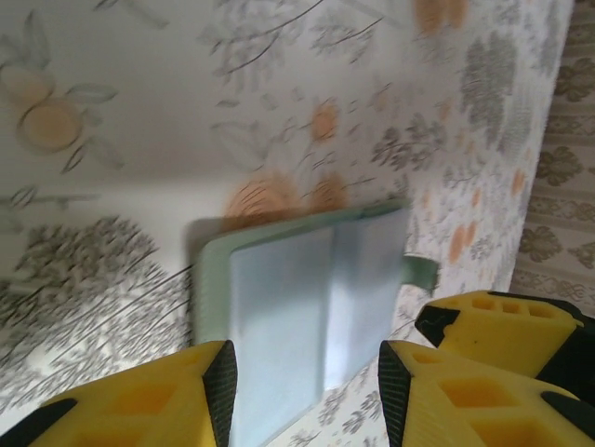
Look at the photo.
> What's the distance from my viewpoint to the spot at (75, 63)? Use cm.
8.5 cm
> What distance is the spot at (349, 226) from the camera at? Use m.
0.177 m
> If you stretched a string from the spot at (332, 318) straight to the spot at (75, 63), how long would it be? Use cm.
15.0 cm
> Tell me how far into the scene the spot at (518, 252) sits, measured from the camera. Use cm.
67.3 cm
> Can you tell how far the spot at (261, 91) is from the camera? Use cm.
12.9 cm
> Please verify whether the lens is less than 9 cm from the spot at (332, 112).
no
